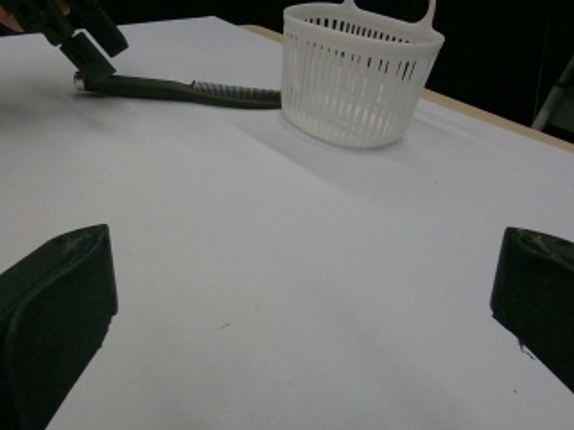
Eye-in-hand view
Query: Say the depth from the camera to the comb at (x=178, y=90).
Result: about 0.385 m
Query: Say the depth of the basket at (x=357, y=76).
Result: about 0.307 m
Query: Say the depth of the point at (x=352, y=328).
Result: about 0.200 m
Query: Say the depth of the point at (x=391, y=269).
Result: about 0.237 m
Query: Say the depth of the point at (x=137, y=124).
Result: about 0.344 m
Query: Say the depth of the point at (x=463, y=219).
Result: about 0.287 m
